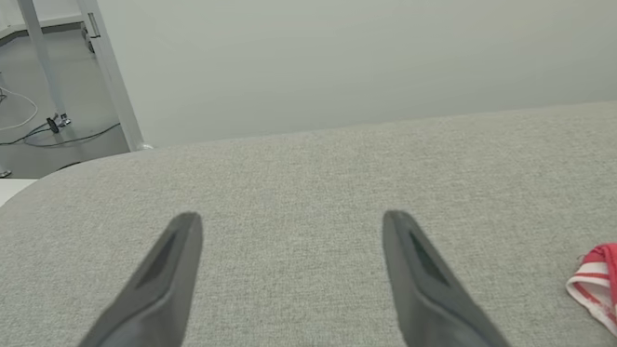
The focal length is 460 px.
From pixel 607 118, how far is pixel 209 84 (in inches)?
19.80

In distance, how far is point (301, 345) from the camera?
0.758ft

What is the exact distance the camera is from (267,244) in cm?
30.1

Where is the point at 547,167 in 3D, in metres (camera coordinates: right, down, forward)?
(0.174, -0.004, 0.343)

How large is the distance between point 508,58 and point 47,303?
62.7cm

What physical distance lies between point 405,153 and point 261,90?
35.6 centimetres

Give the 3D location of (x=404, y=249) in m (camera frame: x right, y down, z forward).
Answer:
(0.020, 0.016, 0.094)

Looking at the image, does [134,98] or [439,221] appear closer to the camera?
[439,221]

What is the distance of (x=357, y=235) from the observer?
29.7 cm

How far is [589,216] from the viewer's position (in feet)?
0.951

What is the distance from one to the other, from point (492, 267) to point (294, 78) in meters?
0.475

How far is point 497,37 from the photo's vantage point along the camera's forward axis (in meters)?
0.634

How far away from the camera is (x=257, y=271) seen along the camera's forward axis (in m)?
0.280

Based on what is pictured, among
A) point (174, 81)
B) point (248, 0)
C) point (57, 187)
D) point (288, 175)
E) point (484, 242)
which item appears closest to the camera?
point (484, 242)

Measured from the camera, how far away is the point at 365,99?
69.0cm

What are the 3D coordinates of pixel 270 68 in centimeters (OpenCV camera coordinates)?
(-5.6, -15.5, 67.1)

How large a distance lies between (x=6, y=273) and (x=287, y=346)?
0.761 feet

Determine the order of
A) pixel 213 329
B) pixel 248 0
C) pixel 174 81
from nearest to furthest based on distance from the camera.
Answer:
pixel 213 329, pixel 248 0, pixel 174 81

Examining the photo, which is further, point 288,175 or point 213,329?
point 288,175

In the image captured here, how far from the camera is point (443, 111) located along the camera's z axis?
694mm

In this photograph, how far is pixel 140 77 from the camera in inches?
27.19

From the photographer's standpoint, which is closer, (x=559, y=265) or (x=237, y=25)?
(x=559, y=265)
